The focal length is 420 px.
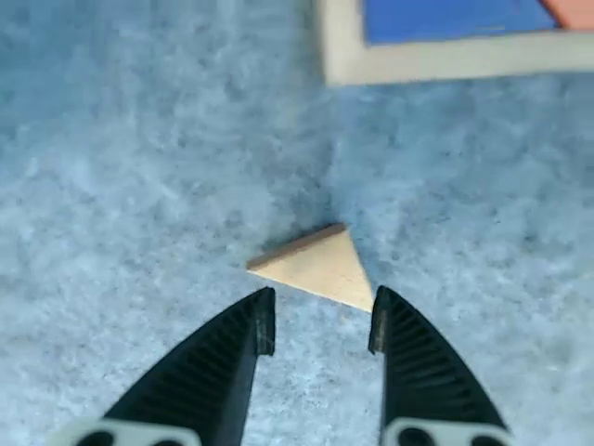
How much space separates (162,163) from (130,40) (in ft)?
0.110

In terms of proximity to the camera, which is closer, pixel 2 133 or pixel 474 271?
pixel 2 133

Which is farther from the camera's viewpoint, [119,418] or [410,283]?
[410,283]

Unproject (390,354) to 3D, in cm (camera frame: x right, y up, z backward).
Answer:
(1.9, -3.0, -9.7)

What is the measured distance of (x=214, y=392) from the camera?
3.39 inches

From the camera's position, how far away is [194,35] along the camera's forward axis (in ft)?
0.362

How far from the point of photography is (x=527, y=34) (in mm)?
105

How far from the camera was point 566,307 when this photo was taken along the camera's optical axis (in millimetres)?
154

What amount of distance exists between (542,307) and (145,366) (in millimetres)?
150

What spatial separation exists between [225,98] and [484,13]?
70 mm

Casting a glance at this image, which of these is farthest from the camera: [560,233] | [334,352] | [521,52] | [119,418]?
[334,352]

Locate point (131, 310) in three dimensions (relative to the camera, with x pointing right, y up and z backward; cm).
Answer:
(-6.3, -3.1, -14.9)

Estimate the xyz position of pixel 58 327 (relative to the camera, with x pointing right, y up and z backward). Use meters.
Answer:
(-0.089, -0.037, -0.151)

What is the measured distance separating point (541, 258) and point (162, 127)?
5.12 inches

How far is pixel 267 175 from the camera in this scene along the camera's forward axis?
0.419ft

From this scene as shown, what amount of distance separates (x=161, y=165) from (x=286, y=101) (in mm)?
42

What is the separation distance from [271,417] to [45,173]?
125 millimetres

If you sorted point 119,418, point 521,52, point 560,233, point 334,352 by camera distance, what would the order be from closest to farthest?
point 119,418 → point 521,52 → point 560,233 → point 334,352

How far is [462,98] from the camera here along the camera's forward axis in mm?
119

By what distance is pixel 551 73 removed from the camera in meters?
0.117

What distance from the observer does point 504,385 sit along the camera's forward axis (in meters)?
0.171

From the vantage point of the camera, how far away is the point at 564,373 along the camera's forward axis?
16.9 cm
